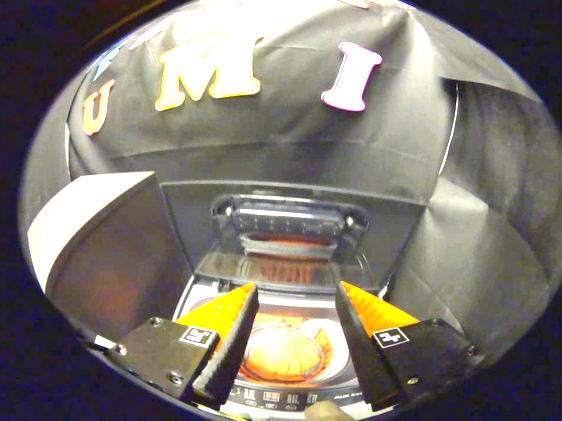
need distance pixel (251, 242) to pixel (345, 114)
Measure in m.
Approx. 0.509 m
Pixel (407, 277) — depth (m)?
Approx. 0.516 m
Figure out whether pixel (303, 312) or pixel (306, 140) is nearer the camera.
Pixel (303, 312)
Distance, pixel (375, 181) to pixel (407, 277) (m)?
Approx. 0.414 m
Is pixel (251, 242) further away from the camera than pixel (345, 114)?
No
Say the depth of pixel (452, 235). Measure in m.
Approx. 0.371 m
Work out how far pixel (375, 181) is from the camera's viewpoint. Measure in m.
Approx. 0.562 m
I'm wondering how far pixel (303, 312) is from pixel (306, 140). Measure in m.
Approx. 0.524 m
